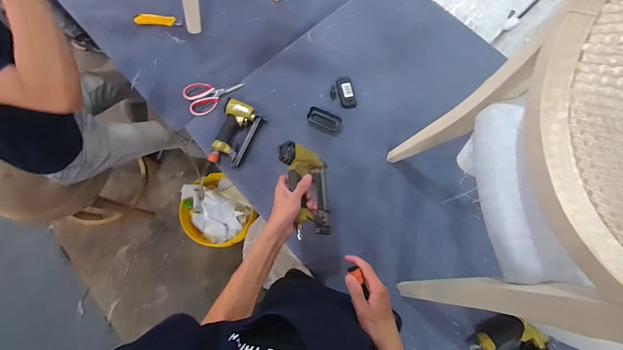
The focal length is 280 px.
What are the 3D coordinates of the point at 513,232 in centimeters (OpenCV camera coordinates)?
(29.3, 8.4, 40.4)

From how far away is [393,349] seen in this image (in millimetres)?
452

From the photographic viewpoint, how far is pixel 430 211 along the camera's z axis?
0.84m

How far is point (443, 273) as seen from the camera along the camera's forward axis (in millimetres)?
793

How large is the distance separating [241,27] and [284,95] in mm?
324

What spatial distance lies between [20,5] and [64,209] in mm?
850

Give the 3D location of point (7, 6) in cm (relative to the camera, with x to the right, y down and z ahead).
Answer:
(-55.8, -30.9, 51.1)

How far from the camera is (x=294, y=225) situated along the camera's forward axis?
1.877ft

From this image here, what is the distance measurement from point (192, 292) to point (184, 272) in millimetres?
122

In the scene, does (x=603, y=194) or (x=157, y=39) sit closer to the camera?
(x=603, y=194)

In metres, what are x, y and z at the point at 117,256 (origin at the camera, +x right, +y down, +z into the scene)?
(-1.101, 0.463, 1.576)

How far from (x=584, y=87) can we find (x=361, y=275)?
0.40m

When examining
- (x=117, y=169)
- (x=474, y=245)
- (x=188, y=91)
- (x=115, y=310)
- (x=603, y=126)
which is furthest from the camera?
(x=117, y=169)

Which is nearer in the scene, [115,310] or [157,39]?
[157,39]

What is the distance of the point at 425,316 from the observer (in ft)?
2.50

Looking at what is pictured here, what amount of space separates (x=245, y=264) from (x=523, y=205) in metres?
0.45

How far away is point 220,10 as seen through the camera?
1.00 m

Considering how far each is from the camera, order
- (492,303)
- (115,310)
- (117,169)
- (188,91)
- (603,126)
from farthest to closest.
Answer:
(117,169), (115,310), (188,91), (492,303), (603,126)

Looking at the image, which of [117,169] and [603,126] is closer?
[603,126]

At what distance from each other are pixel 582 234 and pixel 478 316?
585 mm

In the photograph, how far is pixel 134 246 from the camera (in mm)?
1581

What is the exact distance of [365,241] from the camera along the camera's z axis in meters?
0.78

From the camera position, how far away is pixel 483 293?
0.50 m
